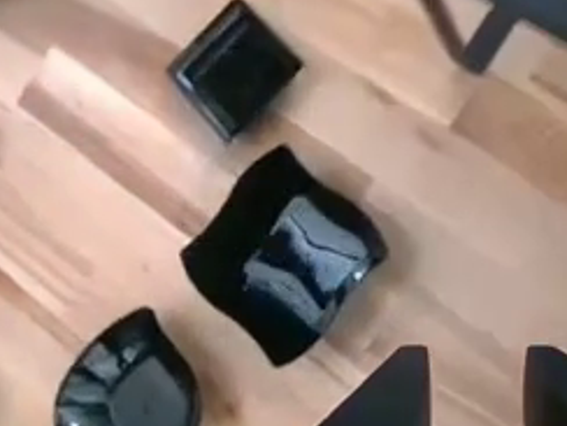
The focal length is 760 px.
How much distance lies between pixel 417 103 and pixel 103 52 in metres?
0.204

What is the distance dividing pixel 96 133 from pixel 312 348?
191mm

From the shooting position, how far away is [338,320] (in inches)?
15.99

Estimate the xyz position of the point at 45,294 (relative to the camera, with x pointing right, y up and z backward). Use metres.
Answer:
(-0.140, -0.050, -0.484)

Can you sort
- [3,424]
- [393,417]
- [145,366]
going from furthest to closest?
[3,424] → [145,366] → [393,417]

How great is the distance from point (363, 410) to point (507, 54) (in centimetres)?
34.4

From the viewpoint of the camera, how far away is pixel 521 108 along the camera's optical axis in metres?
0.382

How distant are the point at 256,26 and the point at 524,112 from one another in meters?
0.158

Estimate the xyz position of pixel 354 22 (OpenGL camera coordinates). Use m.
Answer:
(0.041, 0.107, -0.428)

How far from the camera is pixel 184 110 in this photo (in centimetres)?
46.4

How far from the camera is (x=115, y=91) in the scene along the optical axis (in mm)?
486

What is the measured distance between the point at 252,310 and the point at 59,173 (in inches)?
6.88

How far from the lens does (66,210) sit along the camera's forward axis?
1.597 ft

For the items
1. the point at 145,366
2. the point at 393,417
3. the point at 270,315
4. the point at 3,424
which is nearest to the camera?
the point at 393,417

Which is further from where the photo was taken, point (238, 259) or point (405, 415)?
point (238, 259)

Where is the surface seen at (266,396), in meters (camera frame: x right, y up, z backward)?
(-0.008, -0.100, -0.416)

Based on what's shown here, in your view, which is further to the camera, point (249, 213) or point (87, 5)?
point (87, 5)

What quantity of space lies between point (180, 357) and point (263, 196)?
0.098 m

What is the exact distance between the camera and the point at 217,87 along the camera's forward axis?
17.51 inches

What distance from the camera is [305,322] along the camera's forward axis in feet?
1.231

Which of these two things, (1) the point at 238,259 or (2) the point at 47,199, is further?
(2) the point at 47,199

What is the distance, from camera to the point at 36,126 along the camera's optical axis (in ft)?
1.659

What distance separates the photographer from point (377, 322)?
15.63 inches
